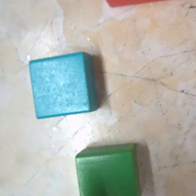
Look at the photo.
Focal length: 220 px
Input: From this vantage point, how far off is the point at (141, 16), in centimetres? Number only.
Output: 12.3
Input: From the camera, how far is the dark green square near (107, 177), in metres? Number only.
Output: 0.116
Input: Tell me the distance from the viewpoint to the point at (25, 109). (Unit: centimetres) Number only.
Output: 14.4
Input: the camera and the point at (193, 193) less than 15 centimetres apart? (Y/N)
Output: Y
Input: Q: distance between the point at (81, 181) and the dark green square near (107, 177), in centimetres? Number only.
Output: 1.4
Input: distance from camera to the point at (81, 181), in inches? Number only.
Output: 4.7
